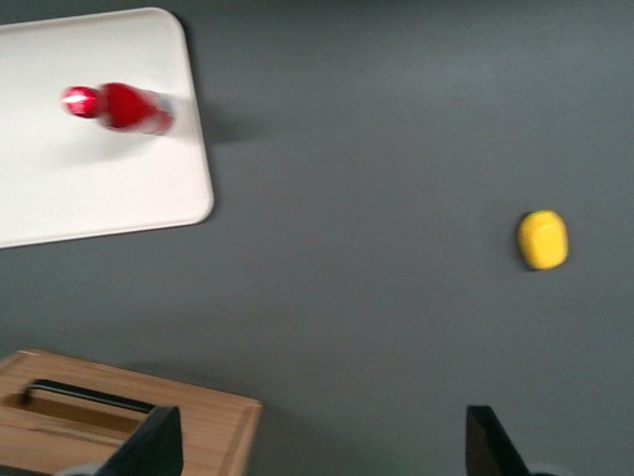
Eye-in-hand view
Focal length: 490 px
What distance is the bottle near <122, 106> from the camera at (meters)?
About 0.492 m.

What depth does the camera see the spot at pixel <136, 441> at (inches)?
About 4.7 in.

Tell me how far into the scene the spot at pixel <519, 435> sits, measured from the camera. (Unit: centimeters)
About 70.3 cm.

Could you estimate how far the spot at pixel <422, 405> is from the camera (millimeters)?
About 697 mm.

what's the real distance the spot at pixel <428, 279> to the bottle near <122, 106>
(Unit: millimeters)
About 428 mm.

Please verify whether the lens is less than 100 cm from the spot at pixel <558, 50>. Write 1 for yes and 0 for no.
1

